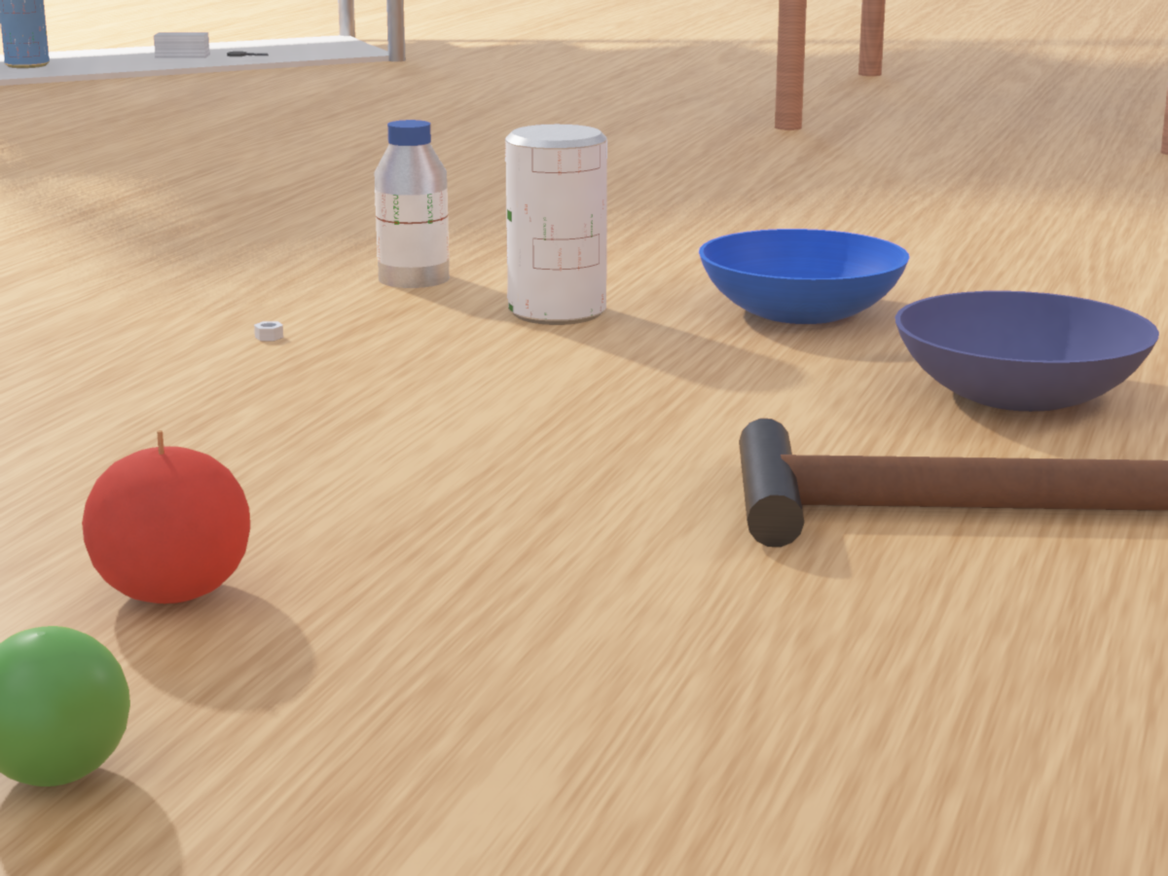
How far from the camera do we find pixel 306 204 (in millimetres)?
1576

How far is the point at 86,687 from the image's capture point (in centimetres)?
65.3

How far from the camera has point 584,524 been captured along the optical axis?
90.9 centimetres

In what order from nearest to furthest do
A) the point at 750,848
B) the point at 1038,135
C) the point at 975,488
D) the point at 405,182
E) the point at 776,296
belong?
1. the point at 750,848
2. the point at 975,488
3. the point at 776,296
4. the point at 405,182
5. the point at 1038,135

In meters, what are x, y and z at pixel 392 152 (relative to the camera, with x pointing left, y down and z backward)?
(0.133, -0.199, -1.304)

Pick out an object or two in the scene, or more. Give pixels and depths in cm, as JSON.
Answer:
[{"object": "hammer", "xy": [928, 483], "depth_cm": 91.4}, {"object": "bowl", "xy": [803, 262], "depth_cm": 131.2}]

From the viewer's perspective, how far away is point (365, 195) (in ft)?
5.29

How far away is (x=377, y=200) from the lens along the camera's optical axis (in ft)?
4.32

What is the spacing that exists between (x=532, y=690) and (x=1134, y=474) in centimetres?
34.2

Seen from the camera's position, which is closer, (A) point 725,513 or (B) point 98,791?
(B) point 98,791

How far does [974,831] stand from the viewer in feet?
2.12

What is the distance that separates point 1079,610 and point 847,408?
0.925ft

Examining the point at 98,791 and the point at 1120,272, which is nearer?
the point at 98,791

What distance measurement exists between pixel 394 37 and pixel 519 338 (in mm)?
1228

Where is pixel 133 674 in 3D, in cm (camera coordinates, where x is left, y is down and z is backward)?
(18.2, 9.5, -75.9)

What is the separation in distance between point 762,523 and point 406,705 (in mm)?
220

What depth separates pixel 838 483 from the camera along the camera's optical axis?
91.6 centimetres

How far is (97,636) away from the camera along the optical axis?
2.598ft
